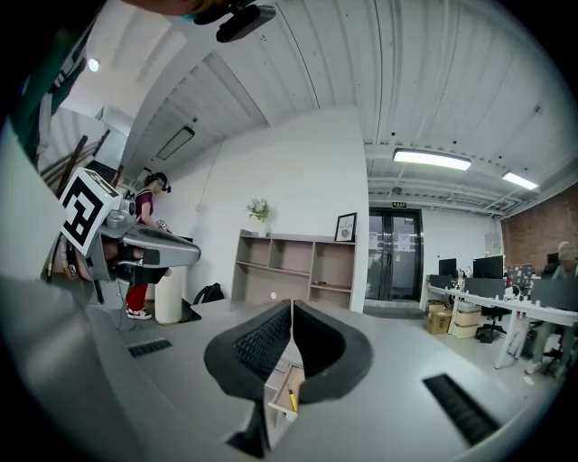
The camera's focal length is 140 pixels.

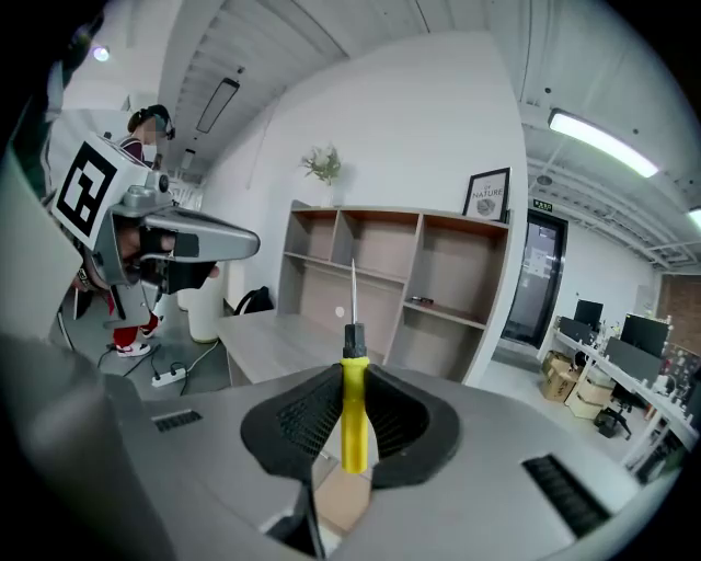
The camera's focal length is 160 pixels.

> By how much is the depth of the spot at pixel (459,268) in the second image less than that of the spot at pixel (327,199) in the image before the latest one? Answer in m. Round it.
0.5 meters
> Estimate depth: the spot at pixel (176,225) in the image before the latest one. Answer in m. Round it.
1.9 meters
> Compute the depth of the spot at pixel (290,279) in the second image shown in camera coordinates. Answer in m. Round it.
0.9 meters
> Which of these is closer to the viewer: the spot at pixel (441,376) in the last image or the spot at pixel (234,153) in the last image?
the spot at pixel (441,376) in the last image
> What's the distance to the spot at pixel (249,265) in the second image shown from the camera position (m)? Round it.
1.3 meters
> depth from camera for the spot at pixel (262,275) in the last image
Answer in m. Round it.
1.2 meters
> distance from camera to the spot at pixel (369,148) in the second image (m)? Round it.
0.7 meters
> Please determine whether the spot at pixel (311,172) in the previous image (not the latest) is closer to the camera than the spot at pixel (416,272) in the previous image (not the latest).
yes
